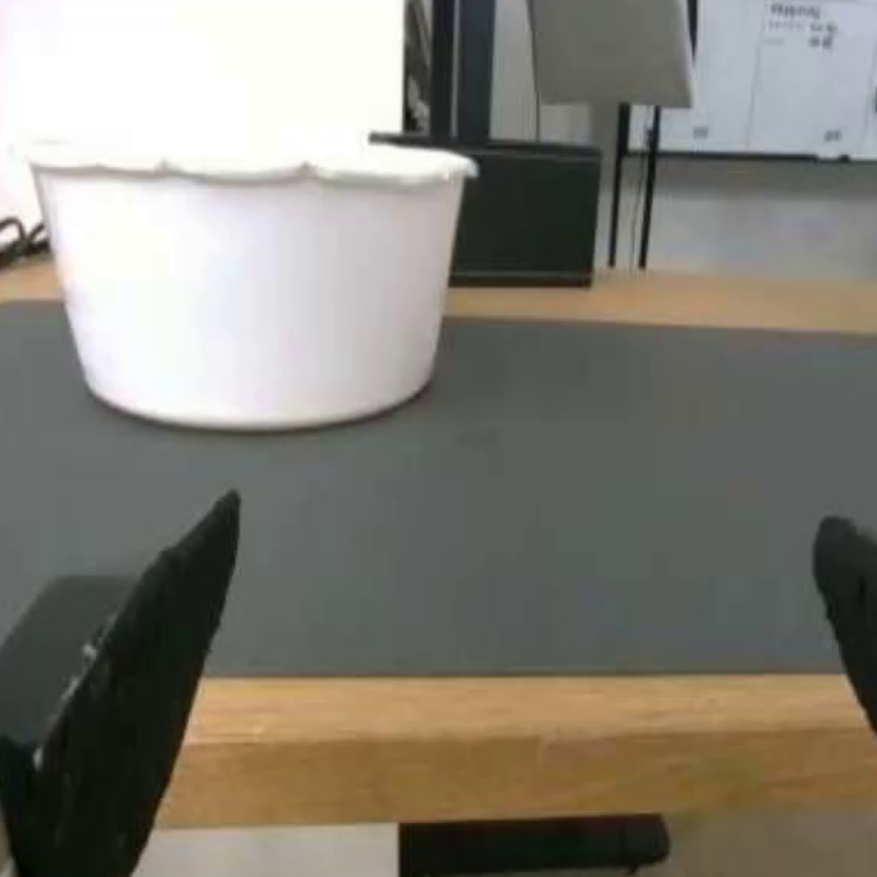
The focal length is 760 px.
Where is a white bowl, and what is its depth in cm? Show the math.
Pixel: (263, 288)
Edge pixels: (62, 284), (444, 289)
Size in the image = sqrt((444 - 62)^2 + (289 - 284)^2) = 382 px
Physical size: about 18.6 cm
Distance from the camera = focal length * physical size / size in the image = 760 * 18.6 / 382 = 37.0 cm
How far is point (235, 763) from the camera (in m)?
0.207
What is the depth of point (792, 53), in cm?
268.4
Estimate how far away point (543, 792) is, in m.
0.220
